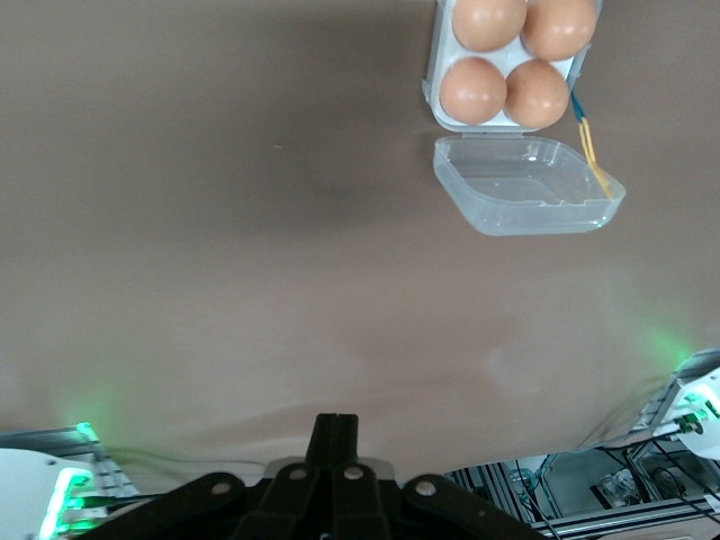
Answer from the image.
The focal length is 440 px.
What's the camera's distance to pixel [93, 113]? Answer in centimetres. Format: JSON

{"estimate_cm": 30.1}

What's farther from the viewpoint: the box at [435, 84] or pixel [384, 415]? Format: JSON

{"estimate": "pixel [384, 415]"}

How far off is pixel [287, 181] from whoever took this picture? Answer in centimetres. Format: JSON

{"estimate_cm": 36.0}

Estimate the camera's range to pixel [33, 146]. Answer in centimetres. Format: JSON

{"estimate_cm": 30.8}

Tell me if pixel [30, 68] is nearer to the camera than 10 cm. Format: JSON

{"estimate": false}

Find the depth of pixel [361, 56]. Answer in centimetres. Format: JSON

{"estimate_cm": 30.9}

